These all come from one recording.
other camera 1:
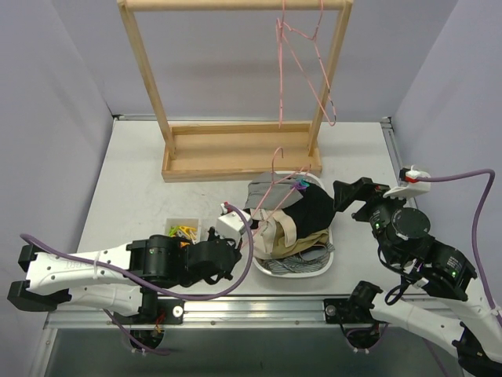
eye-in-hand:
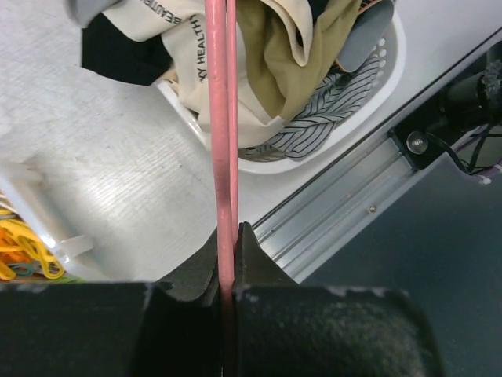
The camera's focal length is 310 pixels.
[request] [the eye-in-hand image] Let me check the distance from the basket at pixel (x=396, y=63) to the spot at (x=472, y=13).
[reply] About 23.4 centimeters
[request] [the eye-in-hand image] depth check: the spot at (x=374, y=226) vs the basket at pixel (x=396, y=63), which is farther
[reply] The spot at (x=374, y=226)
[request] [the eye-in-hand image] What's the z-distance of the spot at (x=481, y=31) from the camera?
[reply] About 42.9 centimeters
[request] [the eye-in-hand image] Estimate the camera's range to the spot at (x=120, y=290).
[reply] About 3.3 centimeters
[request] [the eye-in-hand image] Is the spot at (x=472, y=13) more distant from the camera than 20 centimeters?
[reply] Yes
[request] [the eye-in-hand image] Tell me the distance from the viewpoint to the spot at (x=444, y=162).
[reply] About 41.3 centimeters
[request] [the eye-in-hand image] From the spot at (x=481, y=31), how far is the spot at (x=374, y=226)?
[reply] About 31.9 centimeters
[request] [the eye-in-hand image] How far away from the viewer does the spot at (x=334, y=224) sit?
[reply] About 38.7 centimeters
